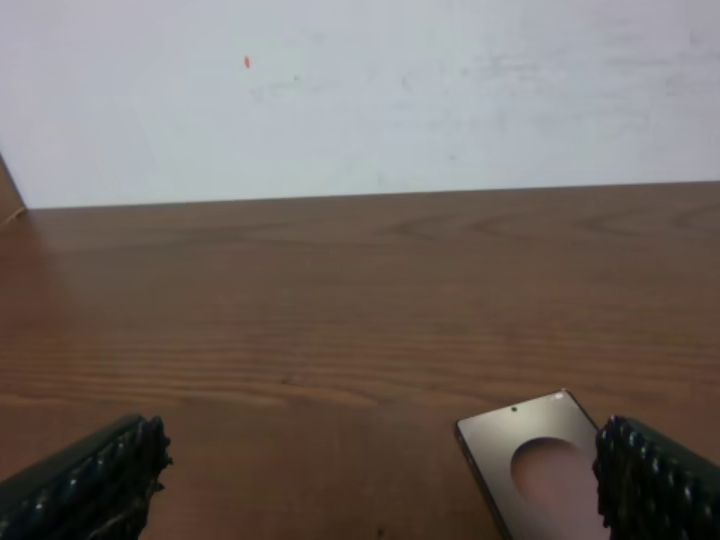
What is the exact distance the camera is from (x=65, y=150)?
638mm

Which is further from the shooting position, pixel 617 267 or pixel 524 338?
pixel 617 267

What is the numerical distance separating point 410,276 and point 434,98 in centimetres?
23.4

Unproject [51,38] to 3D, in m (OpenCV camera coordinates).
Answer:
(-0.351, -0.264, 0.567)

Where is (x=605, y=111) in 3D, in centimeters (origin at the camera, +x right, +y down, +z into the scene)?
(28.0, -18.1, 54.1)

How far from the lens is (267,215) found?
1.943 ft

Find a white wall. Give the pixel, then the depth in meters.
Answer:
[393, 90], 0.556 meters

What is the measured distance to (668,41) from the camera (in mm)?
496

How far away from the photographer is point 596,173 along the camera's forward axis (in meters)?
0.579

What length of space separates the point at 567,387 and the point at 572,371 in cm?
1.6

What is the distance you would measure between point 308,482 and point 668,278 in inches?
13.23

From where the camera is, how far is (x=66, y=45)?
22.45 inches

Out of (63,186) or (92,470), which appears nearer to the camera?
(92,470)

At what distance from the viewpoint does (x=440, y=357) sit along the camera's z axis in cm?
35.0

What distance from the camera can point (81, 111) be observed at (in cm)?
60.9

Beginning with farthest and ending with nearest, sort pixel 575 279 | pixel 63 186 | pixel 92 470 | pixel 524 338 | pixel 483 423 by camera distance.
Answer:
pixel 63 186 → pixel 575 279 → pixel 524 338 → pixel 483 423 → pixel 92 470

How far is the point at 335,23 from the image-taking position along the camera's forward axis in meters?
0.527

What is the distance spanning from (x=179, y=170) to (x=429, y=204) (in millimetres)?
325
